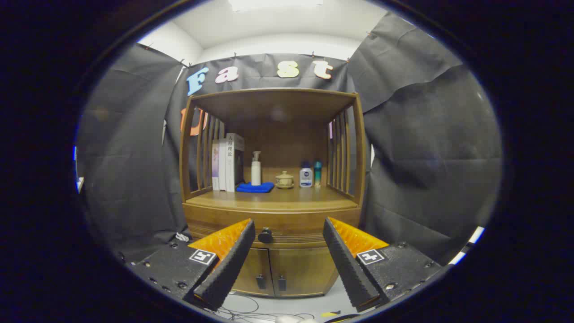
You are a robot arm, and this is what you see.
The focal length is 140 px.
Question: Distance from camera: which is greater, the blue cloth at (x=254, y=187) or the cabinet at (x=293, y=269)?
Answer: Of the two, the blue cloth at (x=254, y=187) and the cabinet at (x=293, y=269), the farther is the blue cloth.

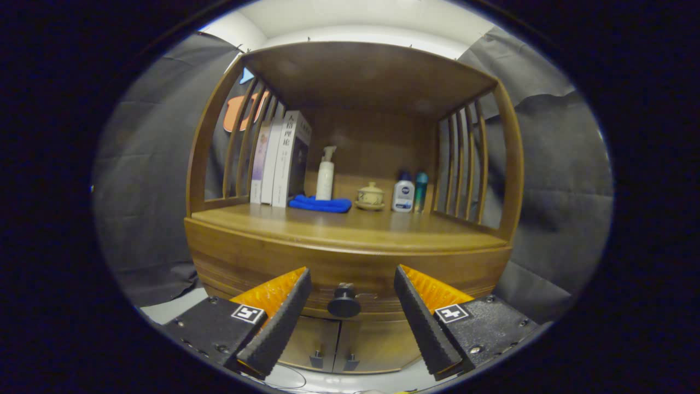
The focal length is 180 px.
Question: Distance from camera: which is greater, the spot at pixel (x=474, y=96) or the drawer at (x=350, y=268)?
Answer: Of the two, the spot at pixel (x=474, y=96) and the drawer at (x=350, y=268), the farther is the spot at pixel (x=474, y=96).

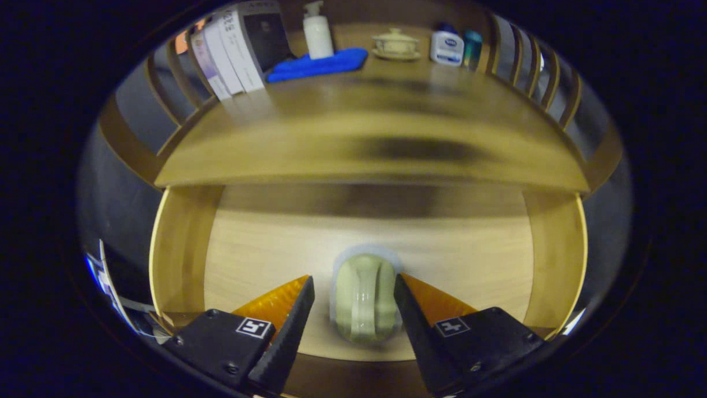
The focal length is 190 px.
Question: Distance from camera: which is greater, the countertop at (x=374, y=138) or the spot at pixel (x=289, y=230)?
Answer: Of the two, the countertop at (x=374, y=138) and the spot at pixel (x=289, y=230), the farther is the spot at pixel (x=289, y=230).

